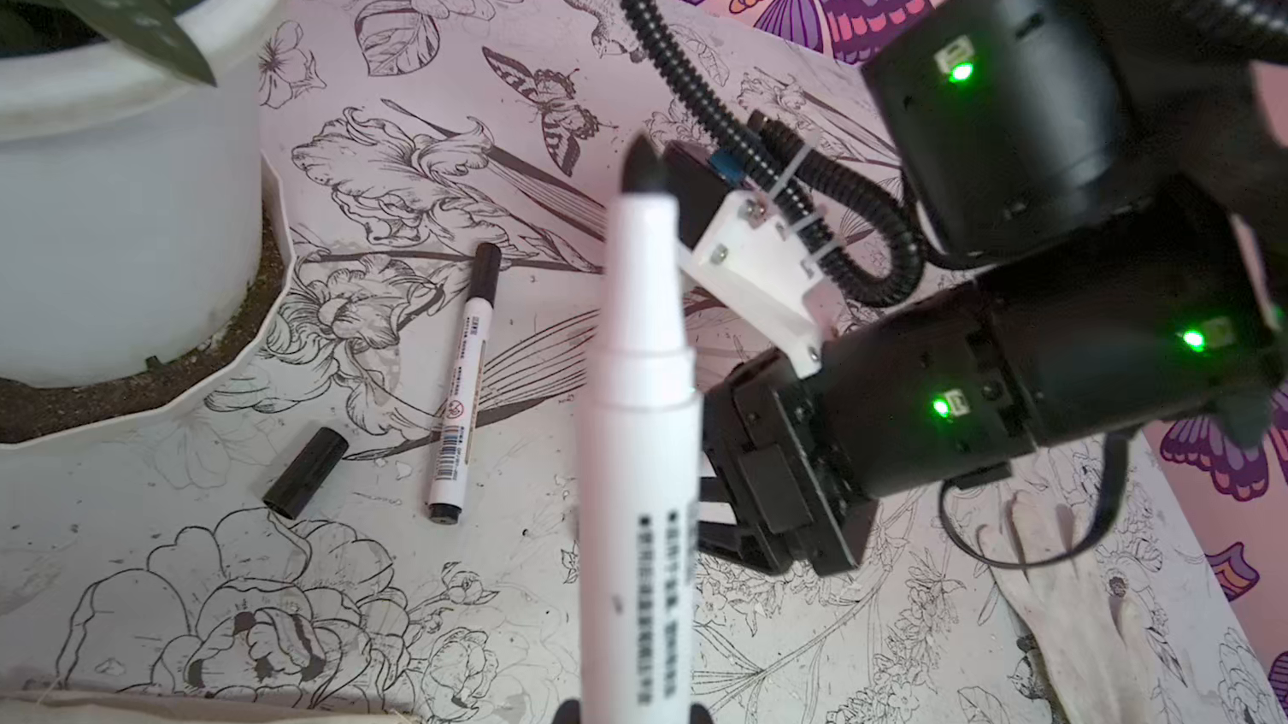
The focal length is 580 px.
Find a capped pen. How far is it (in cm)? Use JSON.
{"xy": [464, 379], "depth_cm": 26.5}
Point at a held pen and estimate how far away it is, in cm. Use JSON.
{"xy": [638, 485], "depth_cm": 5.7}
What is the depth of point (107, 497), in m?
0.203
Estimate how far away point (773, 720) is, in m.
0.282
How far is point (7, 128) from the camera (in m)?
0.109
